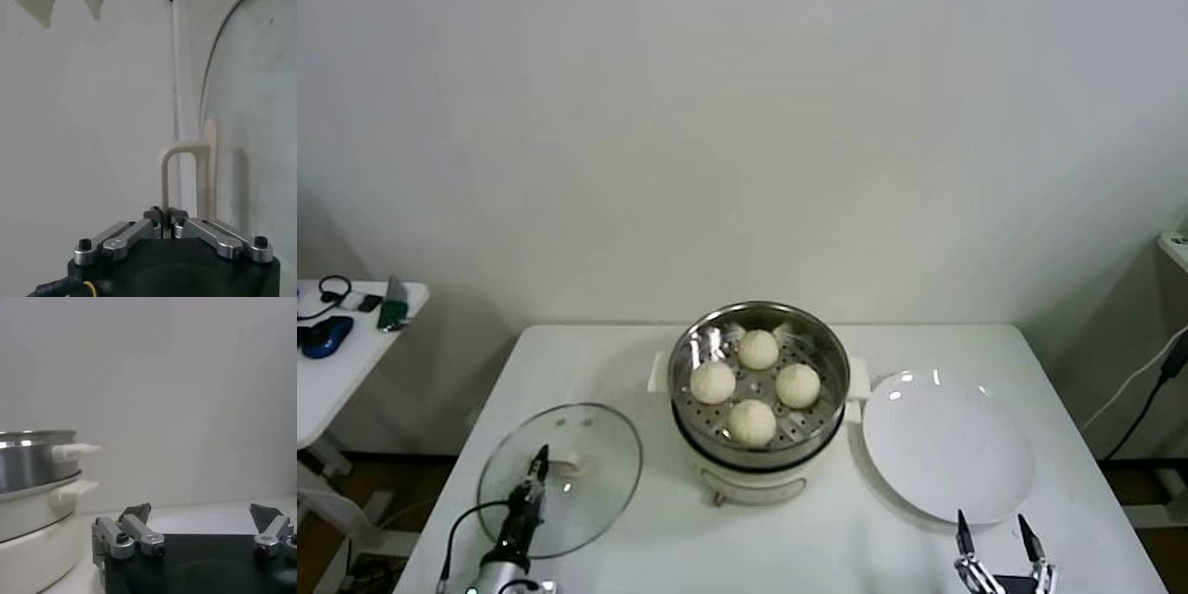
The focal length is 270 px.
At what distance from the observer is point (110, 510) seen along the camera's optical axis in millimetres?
739

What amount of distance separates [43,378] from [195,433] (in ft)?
1.394

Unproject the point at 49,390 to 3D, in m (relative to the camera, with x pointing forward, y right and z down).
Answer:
(0.735, -0.254, -0.144)

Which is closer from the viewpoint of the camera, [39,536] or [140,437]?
[39,536]

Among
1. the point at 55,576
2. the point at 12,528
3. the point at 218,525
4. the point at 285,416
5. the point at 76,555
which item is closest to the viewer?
the point at 12,528

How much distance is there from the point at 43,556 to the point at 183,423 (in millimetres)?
456

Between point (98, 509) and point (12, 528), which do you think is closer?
point (12, 528)

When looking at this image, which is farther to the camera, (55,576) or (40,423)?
(40,423)

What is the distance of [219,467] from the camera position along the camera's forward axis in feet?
2.333

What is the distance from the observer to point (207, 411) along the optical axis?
0.704 metres

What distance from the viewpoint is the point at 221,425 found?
2.309 ft

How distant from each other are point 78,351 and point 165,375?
9.12 inches

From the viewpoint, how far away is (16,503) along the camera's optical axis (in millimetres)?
361

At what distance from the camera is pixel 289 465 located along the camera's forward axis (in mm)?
697

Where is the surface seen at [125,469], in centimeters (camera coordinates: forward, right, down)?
(73.1, -5.9, 6.4)

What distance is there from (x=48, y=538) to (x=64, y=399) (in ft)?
1.417

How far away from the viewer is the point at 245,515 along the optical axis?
585 mm

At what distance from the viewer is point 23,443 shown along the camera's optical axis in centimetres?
36.7

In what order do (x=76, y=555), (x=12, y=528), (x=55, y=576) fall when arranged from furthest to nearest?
(x=76, y=555)
(x=55, y=576)
(x=12, y=528)

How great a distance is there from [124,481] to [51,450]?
353 millimetres

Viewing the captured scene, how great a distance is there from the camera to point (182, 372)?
2.302ft

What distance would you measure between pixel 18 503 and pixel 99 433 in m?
0.384

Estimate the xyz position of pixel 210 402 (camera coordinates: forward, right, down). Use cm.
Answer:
(70.2, 16.8, -11.7)
